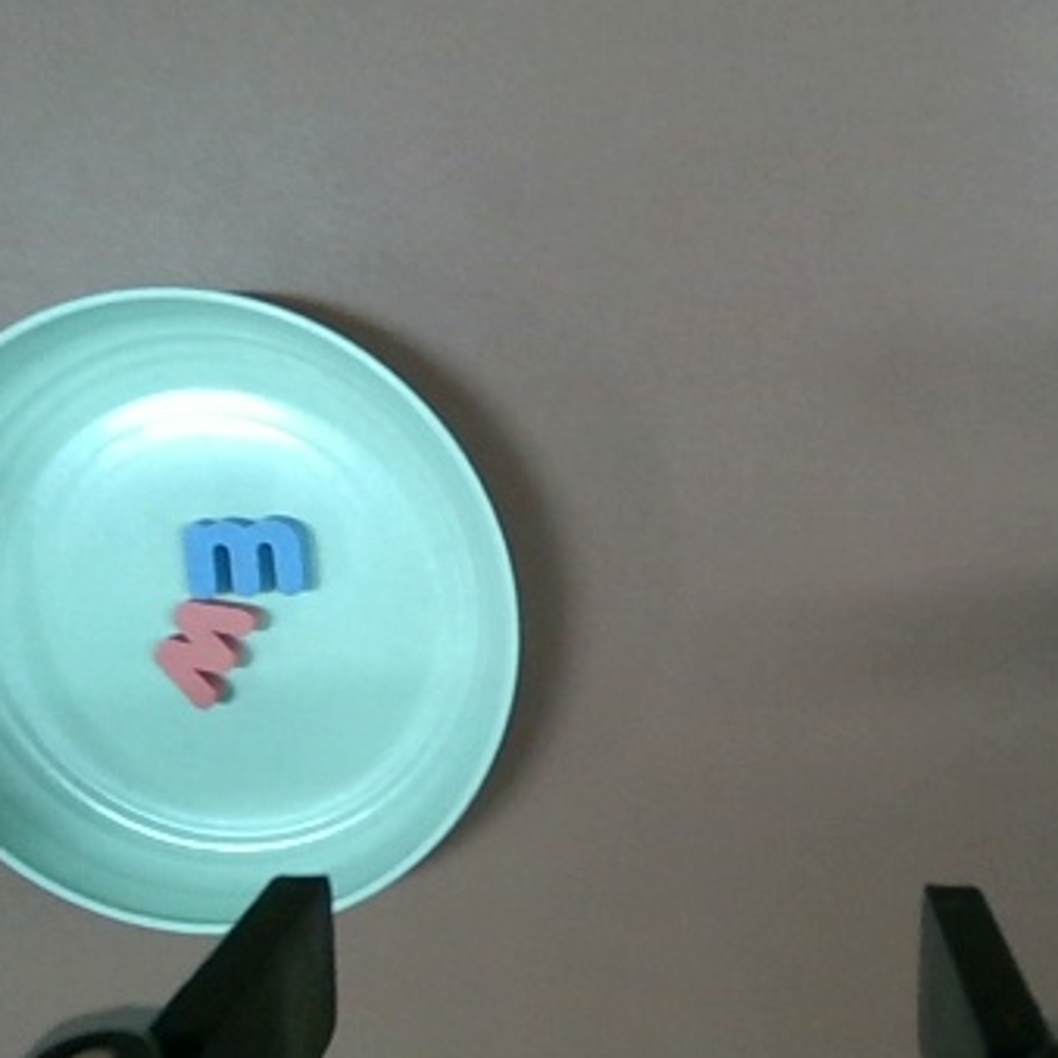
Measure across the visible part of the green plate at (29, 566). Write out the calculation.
Real span ≈ 20.0 cm
Opposite edges: (190, 291), (190, 928)
Span in the image = 928 - 291 = 637 px
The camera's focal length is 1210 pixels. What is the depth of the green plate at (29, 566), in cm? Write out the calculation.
Depth = focal length × real span / span in the image = 1210 × 20.0 / 637 = 38.0 cm
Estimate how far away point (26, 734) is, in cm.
39.0
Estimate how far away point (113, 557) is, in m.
0.38
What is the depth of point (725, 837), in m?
0.40
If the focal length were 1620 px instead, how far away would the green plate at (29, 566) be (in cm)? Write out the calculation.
Depth = focal length × real span / span in the image = 1620 × 20.0 / 637 = 50.9 cm
